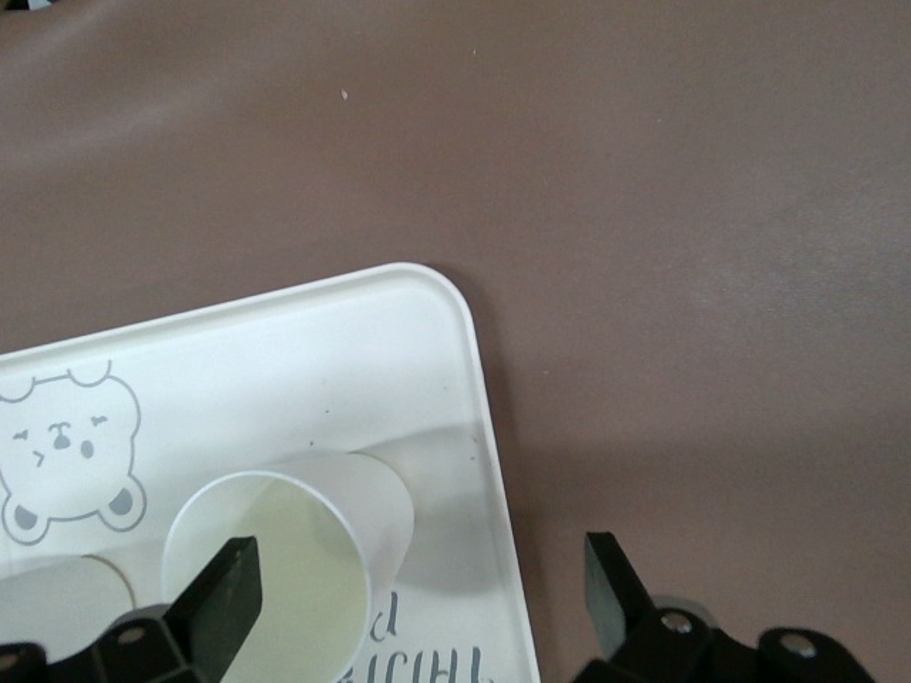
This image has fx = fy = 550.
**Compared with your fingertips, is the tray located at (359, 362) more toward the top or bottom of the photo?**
Top.

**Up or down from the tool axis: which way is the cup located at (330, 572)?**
Down.

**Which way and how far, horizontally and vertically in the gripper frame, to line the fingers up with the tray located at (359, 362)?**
3.5 cm to the left, then 4.0 cm up.

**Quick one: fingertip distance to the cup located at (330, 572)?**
Approximately 10.9 cm.

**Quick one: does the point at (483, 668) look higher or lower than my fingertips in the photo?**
Lower.

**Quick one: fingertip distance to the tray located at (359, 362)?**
Approximately 11.3 cm.

